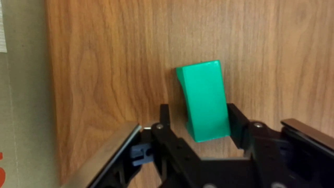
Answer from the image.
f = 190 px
How far does the green block at (206,101) extend at its longest?

The physical length of the green block at (206,101) comes to roughly 6.4 cm.

What's the minimum gripper opening that fits around the green block at (206,101)?

To fit around the green block at (206,101), the fingers should spread 3.3 cm.

